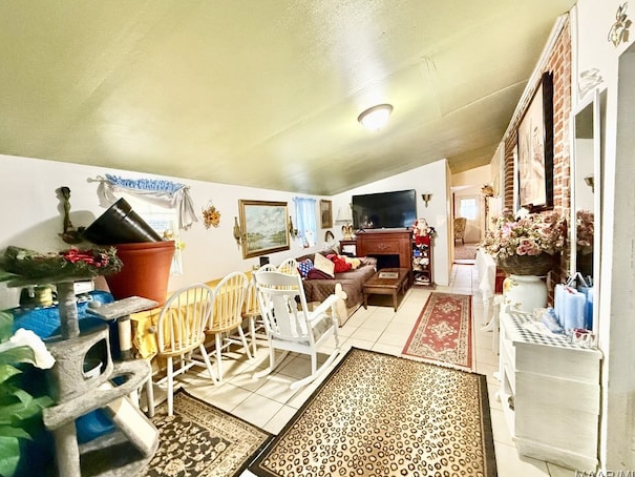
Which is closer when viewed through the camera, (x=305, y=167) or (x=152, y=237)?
(x=152, y=237)

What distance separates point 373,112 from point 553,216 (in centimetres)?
155

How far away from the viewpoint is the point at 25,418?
0.82m

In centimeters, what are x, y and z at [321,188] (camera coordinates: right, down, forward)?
(8, -100, 505)

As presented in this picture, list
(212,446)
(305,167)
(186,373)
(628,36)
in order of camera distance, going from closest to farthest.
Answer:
(628,36) < (212,446) < (186,373) < (305,167)

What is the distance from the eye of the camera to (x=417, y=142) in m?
3.53

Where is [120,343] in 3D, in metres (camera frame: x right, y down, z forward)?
(-1.22, 0.64, 1.54)

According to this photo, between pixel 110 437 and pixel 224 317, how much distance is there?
4.00ft

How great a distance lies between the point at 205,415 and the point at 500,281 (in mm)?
3200

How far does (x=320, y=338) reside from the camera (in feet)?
7.20

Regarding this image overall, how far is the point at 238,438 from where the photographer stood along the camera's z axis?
5.22 ft

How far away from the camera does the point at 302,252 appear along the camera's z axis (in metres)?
4.95

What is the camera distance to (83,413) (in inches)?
34.4

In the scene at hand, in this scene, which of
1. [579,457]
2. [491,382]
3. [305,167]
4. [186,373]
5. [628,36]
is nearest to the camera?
[628,36]

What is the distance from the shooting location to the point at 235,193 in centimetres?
346

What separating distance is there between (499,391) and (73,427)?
2.47 m

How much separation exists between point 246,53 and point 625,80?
1690 millimetres

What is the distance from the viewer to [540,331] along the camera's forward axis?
141 centimetres

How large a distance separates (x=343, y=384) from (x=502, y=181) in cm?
415

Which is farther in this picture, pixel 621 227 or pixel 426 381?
pixel 426 381

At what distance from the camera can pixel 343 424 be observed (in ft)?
5.39

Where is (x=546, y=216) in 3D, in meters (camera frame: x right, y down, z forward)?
(1.50, -0.14, 1.67)
